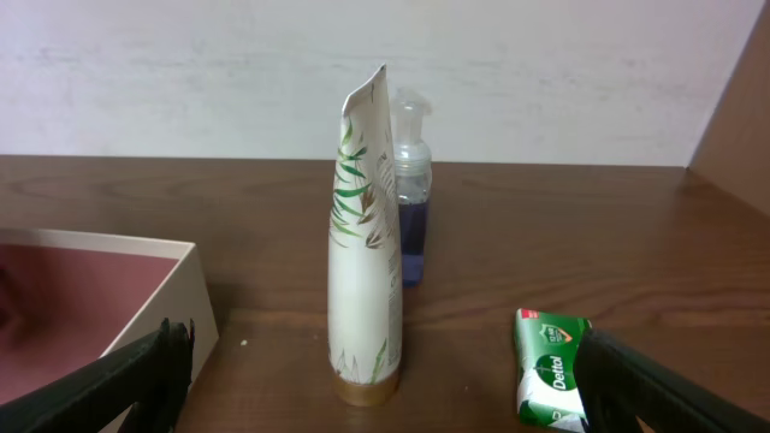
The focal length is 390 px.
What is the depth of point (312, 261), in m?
0.394
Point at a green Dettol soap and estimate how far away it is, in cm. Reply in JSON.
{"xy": [546, 332], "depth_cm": 29.1}
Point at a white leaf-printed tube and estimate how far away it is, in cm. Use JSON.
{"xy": [365, 247], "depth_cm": 20.1}
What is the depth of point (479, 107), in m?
0.578
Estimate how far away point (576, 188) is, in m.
0.563
